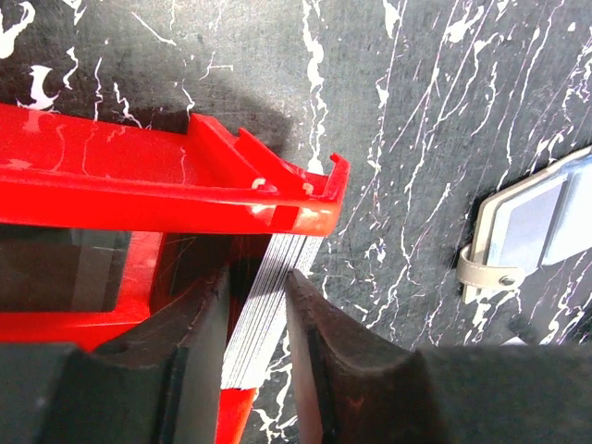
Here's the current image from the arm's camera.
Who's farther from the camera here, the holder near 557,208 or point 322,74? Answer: holder near 557,208
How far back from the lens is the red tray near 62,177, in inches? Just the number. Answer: 2.8
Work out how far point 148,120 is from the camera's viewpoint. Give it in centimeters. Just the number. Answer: 14.9
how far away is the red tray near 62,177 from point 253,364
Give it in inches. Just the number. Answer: 4.4
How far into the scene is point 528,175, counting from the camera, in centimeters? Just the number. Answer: 28.8
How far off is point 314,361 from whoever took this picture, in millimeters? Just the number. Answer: 74
